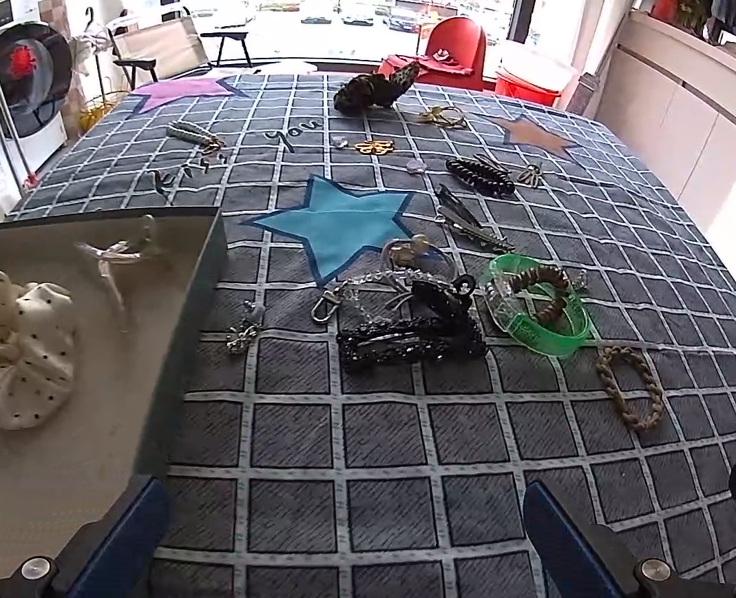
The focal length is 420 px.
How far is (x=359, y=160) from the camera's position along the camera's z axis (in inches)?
15.02

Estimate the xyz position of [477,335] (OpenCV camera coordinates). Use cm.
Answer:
(6.2, 2.0, 23.6)

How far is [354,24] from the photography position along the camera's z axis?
186.4 centimetres

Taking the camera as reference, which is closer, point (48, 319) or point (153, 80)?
point (48, 319)

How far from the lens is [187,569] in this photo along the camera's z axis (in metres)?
0.14

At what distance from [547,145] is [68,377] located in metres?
0.55

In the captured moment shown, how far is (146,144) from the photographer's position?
1.288 ft

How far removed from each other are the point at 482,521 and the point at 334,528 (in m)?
0.07

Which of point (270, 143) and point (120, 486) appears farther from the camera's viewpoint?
point (270, 143)

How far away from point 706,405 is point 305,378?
0.28m

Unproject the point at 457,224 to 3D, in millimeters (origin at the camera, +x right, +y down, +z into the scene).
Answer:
(66, -56, 310)

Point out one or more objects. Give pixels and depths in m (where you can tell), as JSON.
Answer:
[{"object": "braided tan bracelet", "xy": [630, 388]}, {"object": "white dotted scrunchie", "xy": [20, 353], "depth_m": 0.165}, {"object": "black hair clip", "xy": [409, 339], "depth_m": 0.227}, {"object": "dark scrunchie", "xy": [372, 88], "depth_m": 0.446}, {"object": "shallow tray", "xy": [175, 367], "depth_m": 0.182}, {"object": "green bangle", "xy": [540, 315]}]

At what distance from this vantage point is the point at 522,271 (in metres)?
0.26

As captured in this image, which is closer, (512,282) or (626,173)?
(512,282)

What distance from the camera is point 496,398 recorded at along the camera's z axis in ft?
0.70

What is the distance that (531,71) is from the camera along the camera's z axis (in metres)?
1.74

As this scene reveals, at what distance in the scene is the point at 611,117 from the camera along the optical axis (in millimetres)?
1788

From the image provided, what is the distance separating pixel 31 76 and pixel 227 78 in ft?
4.59
